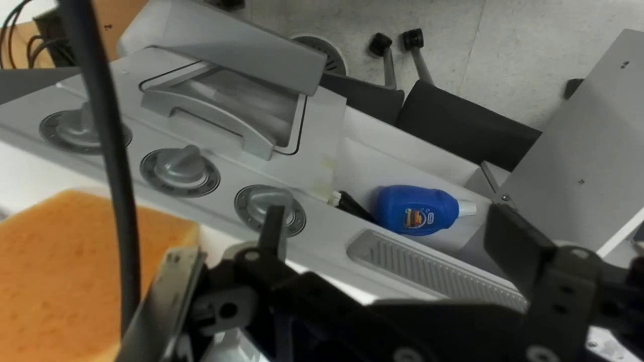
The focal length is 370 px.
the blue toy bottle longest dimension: 4.6 in.
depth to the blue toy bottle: 19.0 in.
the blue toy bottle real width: 2.6 in.
